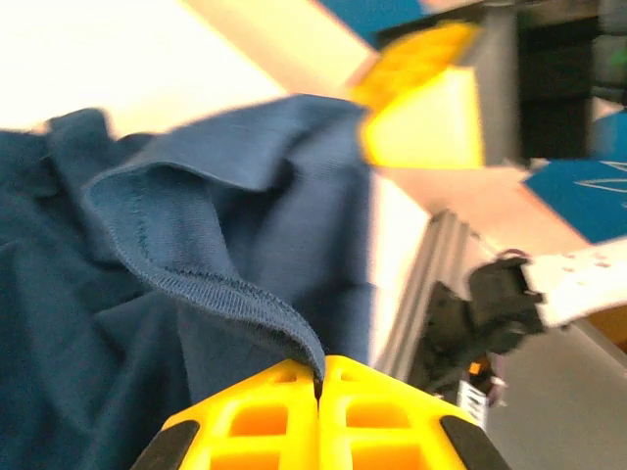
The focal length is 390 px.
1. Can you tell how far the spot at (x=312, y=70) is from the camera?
I'd say 27.7 in.
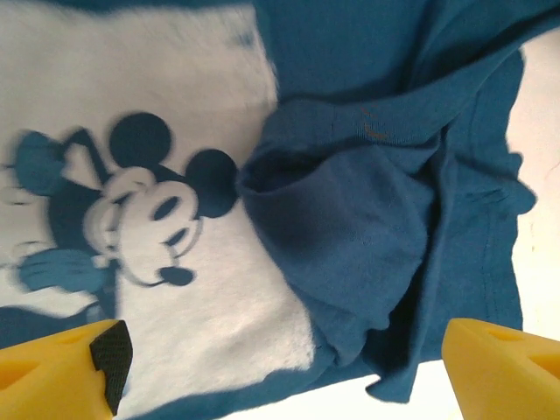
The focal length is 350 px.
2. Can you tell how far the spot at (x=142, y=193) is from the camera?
I'd say 5.8 in.
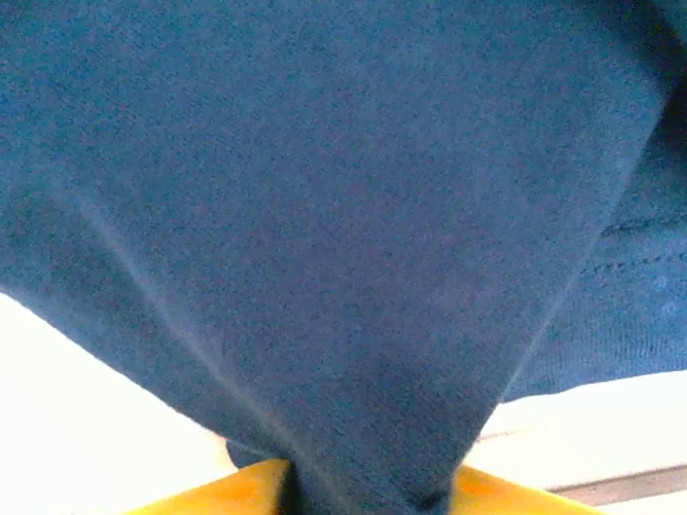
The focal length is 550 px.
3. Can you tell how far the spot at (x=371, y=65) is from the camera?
I'd say 3.3 in.
